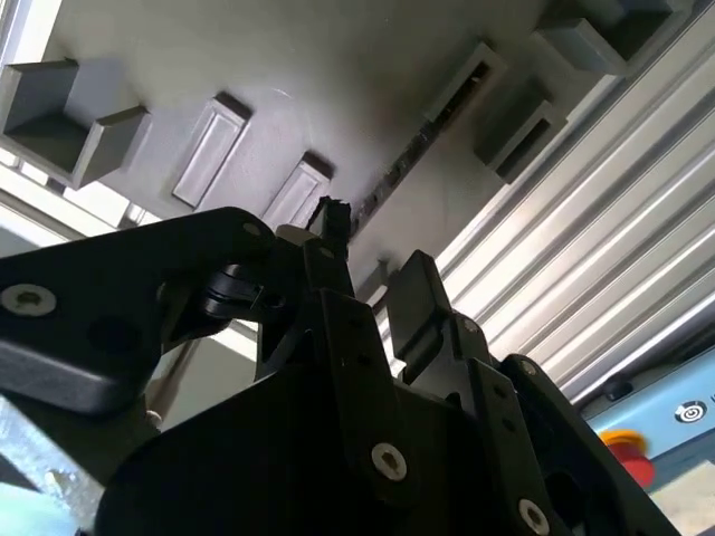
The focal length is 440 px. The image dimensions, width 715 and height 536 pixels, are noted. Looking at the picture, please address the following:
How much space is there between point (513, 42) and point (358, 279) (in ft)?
0.45

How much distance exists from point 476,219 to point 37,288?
20.8 cm

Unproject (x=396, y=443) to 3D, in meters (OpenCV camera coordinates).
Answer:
(0.006, 0.027, 0.067)

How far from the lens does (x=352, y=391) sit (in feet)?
0.24

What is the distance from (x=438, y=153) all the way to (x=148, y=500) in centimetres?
19.2

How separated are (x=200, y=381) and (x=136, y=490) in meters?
0.41

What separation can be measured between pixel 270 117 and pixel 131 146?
0.07 meters

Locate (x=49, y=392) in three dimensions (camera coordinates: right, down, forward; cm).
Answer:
(-4.3, 1.8, 6.1)

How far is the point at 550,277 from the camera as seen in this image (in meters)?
0.26

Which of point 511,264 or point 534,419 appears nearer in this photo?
point 534,419

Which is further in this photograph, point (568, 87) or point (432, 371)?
point (568, 87)

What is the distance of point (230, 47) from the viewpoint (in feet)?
0.63

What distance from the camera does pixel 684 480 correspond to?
0.973 feet

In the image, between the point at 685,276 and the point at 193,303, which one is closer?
the point at 193,303

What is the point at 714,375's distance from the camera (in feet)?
0.82

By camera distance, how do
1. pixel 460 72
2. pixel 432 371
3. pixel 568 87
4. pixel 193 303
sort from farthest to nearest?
pixel 568 87
pixel 460 72
pixel 432 371
pixel 193 303

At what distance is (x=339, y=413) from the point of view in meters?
0.07

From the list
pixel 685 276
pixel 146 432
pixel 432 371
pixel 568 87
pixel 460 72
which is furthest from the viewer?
pixel 685 276

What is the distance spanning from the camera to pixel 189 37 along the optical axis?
19.0 centimetres

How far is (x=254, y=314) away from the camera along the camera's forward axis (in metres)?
0.11

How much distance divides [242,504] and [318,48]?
0.18 m

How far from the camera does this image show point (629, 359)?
28.3 centimetres

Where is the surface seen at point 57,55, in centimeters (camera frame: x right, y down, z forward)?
(-13.3, -9.5, 19.5)
